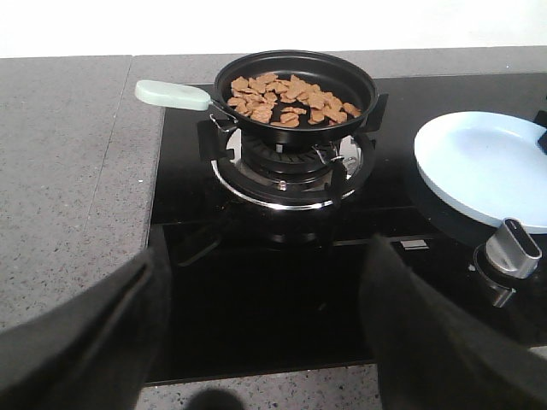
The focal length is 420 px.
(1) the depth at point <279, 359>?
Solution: About 30.5 centimetres.
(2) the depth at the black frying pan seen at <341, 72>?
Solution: About 46.0 centimetres.
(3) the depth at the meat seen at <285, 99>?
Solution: About 43.3 centimetres.
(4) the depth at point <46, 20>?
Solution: About 60.4 centimetres.
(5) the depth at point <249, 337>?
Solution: About 31.6 centimetres.
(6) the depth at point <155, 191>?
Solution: About 43.0 centimetres.
